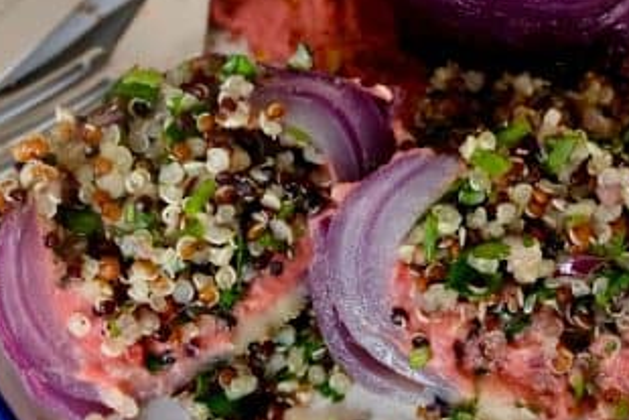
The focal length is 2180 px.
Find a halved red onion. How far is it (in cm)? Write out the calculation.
Pixel: (37, 264)
Edges: (13, 366), (382, 98)
Size in the image = √((382 - 13)² + (366 - 98)²) = 456 px
Actual size ≈ 8.5 cm
Depth = focal length × actual size / size in the image = 2180 × 8.5 / 456 = 40.6 cm
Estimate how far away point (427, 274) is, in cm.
40.5
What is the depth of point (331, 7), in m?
0.48
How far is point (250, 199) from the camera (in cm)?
41.5
